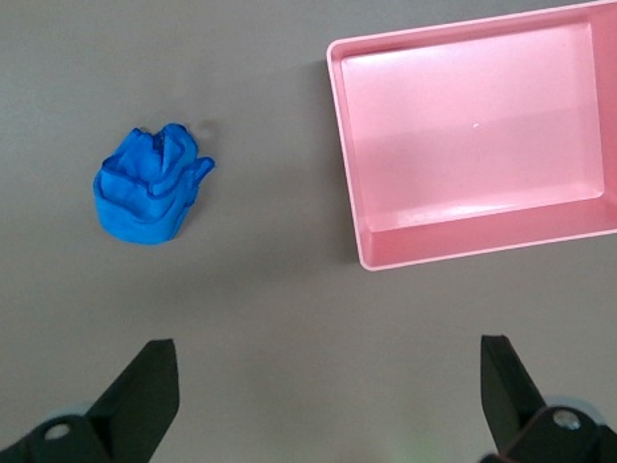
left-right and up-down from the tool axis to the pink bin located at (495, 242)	Right: 158 mm, down: 77 mm
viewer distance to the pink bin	559 mm
